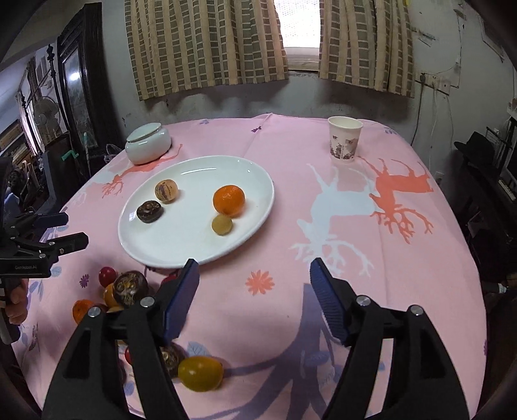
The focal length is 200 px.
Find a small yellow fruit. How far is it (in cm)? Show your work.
Pixel: (222, 225)
Edges: (214, 217), (230, 232)
Span in pixels = √((230 - 214)² + (232 - 217)²) = 22 px
Physical span ≈ 2.8 cm
Depth = focal length · physical span / span in pixels = 200 · 2.8 / 22 = 25.5 cm
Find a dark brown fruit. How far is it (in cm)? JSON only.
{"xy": [149, 211], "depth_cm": 29.0}
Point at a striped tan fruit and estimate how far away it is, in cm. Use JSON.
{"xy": [165, 191], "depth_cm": 30.9}
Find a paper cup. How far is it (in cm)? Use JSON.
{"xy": [344, 139], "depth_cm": 33.5}
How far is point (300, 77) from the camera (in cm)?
80.7
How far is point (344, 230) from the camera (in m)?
0.253
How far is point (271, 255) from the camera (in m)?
0.245
